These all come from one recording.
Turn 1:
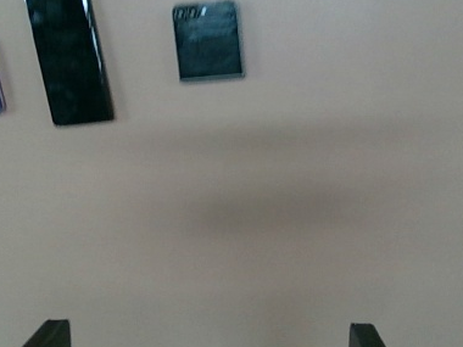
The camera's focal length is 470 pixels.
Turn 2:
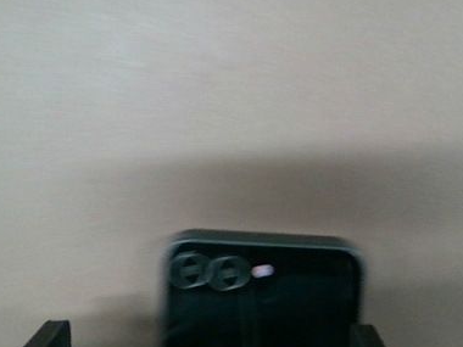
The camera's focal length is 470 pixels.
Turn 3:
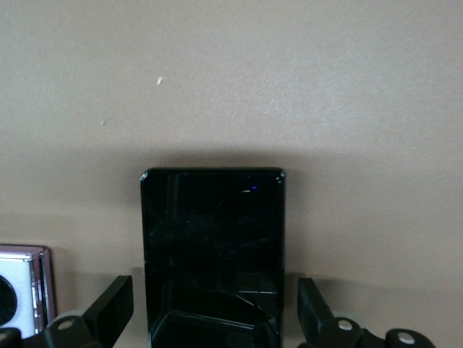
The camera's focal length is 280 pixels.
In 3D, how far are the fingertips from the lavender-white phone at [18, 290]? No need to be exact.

roughly 10 cm

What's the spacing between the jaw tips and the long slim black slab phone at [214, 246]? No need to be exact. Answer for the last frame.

My estimate: 4 cm.

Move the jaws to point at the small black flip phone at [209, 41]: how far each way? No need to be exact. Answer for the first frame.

3 cm to the left and 15 cm up should do it.

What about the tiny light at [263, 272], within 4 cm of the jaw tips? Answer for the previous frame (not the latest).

Yes

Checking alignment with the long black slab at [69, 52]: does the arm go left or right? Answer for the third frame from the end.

From what I can see, left.

